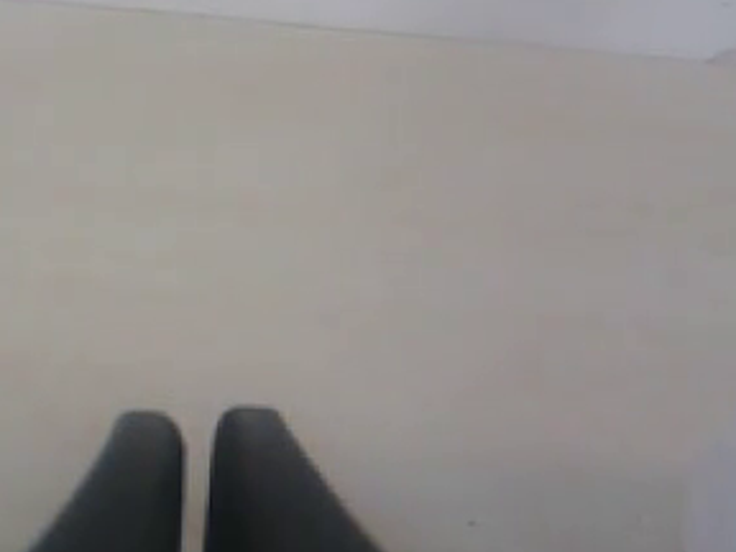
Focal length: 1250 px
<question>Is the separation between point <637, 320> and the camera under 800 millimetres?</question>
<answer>yep</answer>
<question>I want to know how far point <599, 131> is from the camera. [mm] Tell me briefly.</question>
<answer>Depth: 670 millimetres.</answer>
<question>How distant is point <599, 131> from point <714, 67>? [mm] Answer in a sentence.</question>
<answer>They're about 138 millimetres apart.</answer>
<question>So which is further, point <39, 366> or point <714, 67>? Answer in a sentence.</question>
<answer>Point <714, 67> is more distant.</answer>
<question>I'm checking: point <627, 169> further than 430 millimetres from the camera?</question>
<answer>yep</answer>
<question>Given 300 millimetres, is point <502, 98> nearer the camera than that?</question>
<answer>nope</answer>
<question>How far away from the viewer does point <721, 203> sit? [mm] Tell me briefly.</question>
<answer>Approximately 624 millimetres.</answer>
